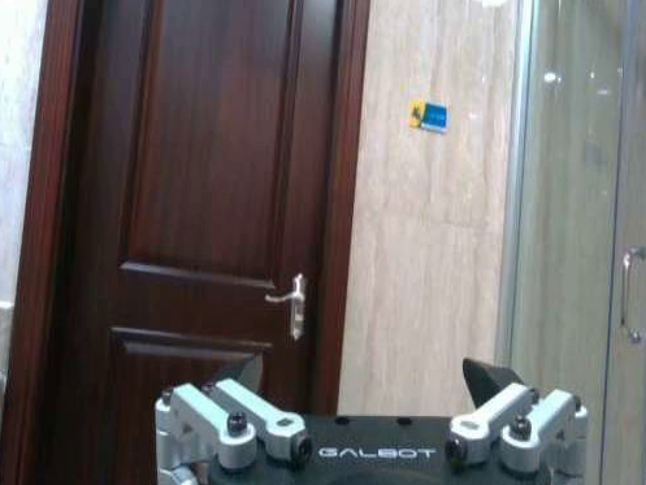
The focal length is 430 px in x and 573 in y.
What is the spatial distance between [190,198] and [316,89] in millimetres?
458

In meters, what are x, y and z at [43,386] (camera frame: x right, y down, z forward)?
(-0.697, 0.270, 1.087)

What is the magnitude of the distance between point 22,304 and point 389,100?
1047mm

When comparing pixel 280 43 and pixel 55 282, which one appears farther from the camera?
pixel 280 43

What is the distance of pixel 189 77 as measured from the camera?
1.252 m

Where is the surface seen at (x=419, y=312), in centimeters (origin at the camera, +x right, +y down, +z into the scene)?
(29.2, 15.8, 126.3)

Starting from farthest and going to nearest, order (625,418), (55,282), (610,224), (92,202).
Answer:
(92,202) > (55,282) > (610,224) > (625,418)

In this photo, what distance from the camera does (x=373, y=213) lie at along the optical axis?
1.242 metres

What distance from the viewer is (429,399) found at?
49.78 inches

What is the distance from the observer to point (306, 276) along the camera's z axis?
1.296 m

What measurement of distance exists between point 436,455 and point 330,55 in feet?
4.262

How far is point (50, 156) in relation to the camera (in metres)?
1.071

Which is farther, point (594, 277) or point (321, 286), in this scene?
point (321, 286)

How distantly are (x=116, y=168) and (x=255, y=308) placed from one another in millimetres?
491

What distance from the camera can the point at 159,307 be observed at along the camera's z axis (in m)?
1.217

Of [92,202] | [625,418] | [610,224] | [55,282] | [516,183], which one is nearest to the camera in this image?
[625,418]

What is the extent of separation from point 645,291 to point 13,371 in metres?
1.463

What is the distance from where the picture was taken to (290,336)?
4.210ft

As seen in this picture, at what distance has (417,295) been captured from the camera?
1264mm

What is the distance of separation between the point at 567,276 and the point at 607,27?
50.7 centimetres

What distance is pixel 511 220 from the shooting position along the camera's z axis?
129.6cm

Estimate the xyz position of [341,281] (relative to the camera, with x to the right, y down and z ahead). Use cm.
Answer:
(5.3, 8.2, 119.5)

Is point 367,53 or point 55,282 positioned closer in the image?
point 55,282
